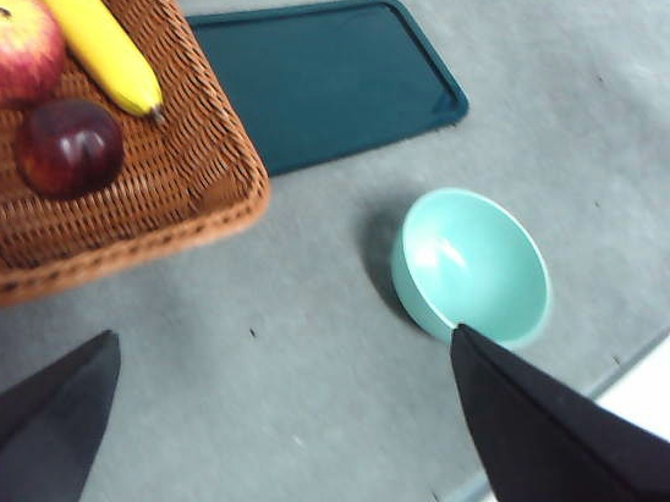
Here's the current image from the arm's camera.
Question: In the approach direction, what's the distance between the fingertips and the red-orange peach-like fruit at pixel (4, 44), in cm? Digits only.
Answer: 23.6

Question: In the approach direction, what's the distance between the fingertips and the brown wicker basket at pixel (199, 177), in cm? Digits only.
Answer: 26.9

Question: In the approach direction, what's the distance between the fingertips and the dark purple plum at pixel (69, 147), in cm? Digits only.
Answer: 20.6

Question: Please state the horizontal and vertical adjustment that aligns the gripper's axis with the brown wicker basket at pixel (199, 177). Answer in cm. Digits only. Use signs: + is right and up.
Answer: -6.3, -4.5

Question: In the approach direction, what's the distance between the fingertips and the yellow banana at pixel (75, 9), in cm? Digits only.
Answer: 30.2

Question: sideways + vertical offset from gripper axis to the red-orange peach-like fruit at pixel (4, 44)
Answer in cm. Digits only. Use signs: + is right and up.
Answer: -16.7, 4.7

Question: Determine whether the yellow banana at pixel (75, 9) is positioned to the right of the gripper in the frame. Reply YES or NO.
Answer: NO.

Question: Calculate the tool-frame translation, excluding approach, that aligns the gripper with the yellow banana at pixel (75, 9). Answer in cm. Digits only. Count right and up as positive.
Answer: -14.7, 6.6

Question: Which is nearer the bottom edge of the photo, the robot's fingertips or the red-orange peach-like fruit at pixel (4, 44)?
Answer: The robot's fingertips.

